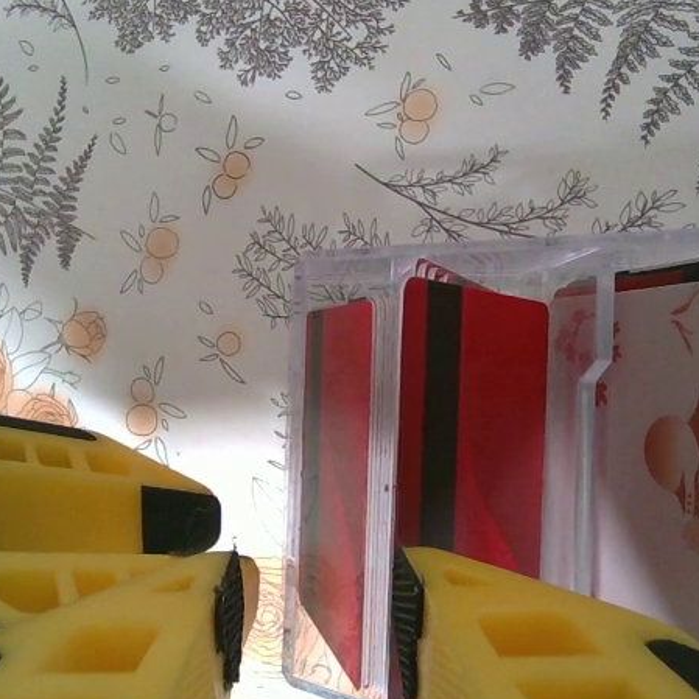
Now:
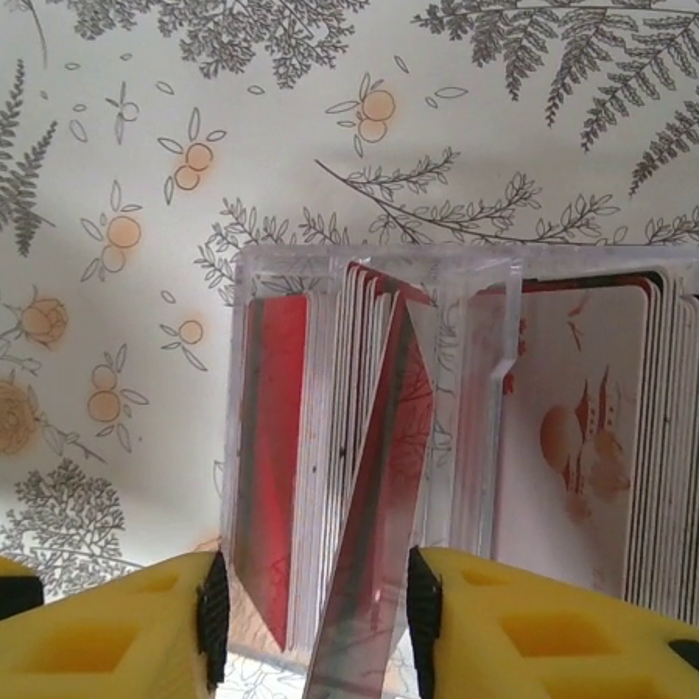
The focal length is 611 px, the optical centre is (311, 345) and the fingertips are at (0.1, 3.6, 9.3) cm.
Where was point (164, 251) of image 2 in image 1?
[201, 261]
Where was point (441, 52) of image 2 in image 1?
[485, 46]
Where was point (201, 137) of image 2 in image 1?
[239, 145]
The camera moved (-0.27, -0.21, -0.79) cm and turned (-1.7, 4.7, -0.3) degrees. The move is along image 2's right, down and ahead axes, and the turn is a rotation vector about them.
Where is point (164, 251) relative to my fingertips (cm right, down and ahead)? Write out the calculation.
Same point in image 1: (201, 261)
Lens distortion: small, but there's too little parallax to triangulate reliably
Estimated depth ≈ 20.7 cm
Right of the camera = (x - centre x) * depth / focal length = (164 - 311) * 20.7 / 611 = -5.0 cm
Down from the camera = (y - centre y) * depth / focal length = (251 - 345) * 20.7 / 611 = -3.2 cm
From the fingertips = (right, down, depth) - fingertips = (-5.0, -3.2, 20.7) - (0.1, 3.6, 9.3) = (-5.1, -6.8, 11.4) cm
If I closed now, would that point be between the fingertips? no
